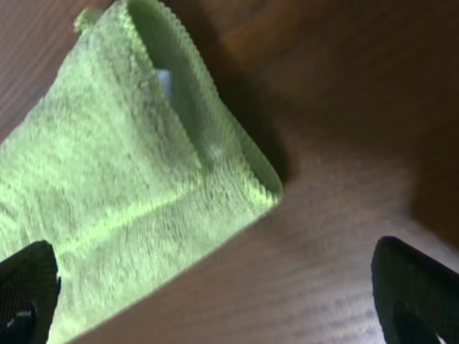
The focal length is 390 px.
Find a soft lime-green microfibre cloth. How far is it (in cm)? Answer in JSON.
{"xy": [130, 177], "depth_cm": 14.8}
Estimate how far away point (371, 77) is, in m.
0.112
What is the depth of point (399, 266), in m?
0.078
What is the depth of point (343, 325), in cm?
12.0
